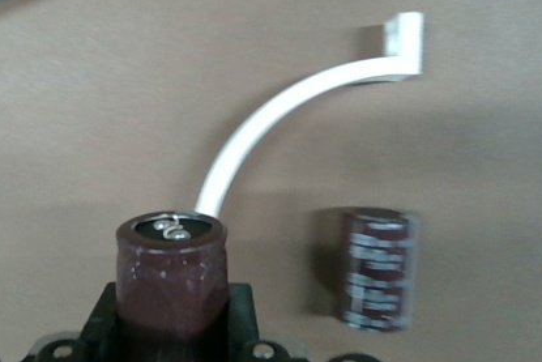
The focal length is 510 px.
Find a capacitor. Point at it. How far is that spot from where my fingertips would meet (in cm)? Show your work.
Where the fingertips would meet: pixel (176, 330), depth ≈ 16.4 cm
Capacitor: pixel (379, 250), depth ≈ 20.0 cm
Ahead = object depth − fingertip depth = 20.0 − 16.4 = 3.6 cm
Right of the fingertips ≈ 7.8 cm
Down from the fingertips ≈ -1.8 cm
Total distance = √(ahead² + right² + down²) = √(3.6² + 7.8² + (-1.8)²) = 8.8 cm
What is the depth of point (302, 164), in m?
0.228
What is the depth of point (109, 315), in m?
0.139
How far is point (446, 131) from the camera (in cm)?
22.4
